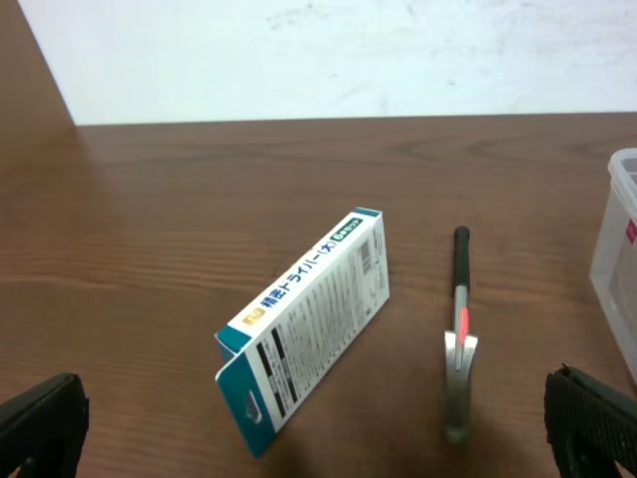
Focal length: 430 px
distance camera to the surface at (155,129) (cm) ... 65.2
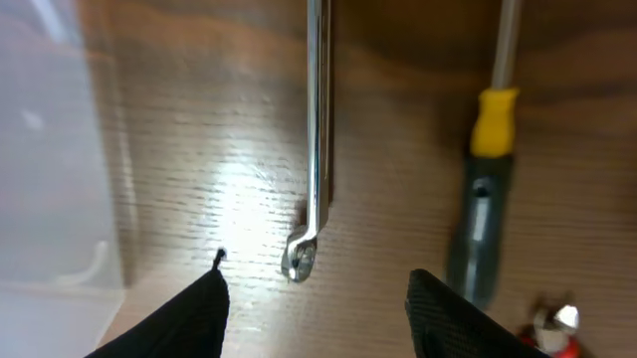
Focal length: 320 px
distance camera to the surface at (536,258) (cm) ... 15.1
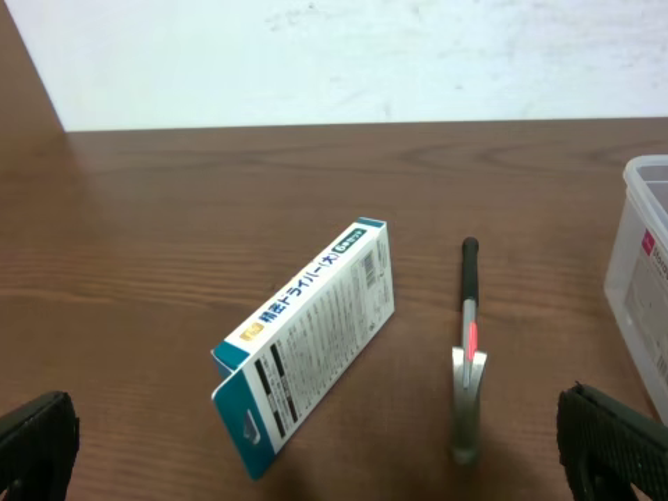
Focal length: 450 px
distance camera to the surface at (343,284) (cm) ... 25.9
